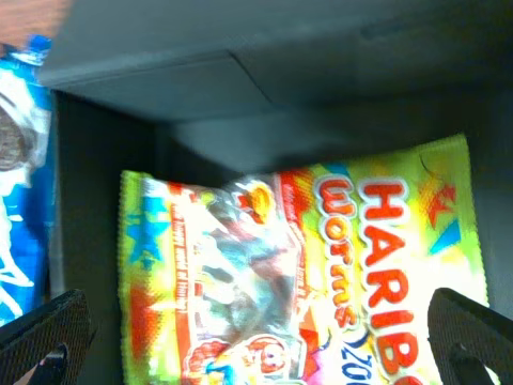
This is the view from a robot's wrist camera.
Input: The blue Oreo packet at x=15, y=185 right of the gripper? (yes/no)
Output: no
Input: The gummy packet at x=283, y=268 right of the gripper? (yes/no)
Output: yes
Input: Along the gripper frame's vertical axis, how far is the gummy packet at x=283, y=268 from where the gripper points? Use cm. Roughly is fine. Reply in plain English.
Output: In the gripper's own frame, the vertical correction needed to align with the gummy packet at x=283, y=268 is 3cm down.
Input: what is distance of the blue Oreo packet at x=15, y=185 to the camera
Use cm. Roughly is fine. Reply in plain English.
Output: The blue Oreo packet at x=15, y=185 appears at a camera distance of 19cm.
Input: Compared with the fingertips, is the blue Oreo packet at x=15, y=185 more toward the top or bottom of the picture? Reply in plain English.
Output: The blue Oreo packet at x=15, y=185 is nearer the top of the picture than the fingertips.
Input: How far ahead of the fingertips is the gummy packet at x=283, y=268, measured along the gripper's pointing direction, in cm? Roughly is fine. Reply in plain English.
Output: Moving straight along its axis, the tool tip reaches the level of the gummy packet at x=283, y=268 after 6cm.
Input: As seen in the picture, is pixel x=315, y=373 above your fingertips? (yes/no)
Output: No.
